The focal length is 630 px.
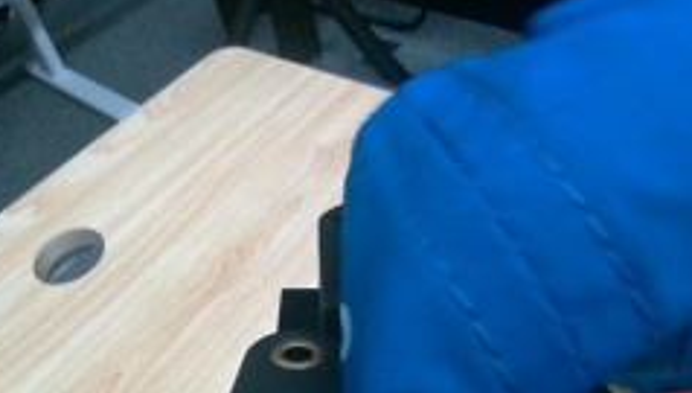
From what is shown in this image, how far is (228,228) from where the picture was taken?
420mm

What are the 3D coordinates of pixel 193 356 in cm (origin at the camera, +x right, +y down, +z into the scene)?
(-8.7, 9.1, 35.0)

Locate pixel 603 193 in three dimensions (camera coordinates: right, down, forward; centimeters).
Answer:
(2.5, 0.0, 6.2)

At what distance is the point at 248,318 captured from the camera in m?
0.364

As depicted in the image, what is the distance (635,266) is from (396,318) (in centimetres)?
2.3

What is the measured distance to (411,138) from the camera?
70 millimetres

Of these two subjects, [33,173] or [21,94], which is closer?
[33,173]

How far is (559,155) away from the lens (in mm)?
64

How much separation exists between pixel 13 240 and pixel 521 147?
1.486 ft

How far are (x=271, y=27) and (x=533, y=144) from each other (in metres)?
1.696

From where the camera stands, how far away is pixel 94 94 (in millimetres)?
1630

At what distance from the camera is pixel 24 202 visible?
0.465m

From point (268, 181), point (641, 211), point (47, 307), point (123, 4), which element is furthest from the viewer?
point (123, 4)

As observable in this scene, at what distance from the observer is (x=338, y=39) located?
1.725 meters

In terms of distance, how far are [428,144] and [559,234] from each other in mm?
16

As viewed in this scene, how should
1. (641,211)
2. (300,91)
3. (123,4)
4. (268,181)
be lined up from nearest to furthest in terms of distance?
(641,211) < (268,181) < (300,91) < (123,4)

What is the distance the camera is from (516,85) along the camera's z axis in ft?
0.224

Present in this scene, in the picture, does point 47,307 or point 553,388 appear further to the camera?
point 47,307

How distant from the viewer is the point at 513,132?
6.6 centimetres

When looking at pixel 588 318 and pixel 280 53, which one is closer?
pixel 588 318

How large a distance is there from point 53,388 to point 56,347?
0.094 feet

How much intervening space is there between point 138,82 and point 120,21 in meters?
0.379

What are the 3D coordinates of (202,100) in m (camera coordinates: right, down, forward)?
(-0.122, -0.080, 0.532)
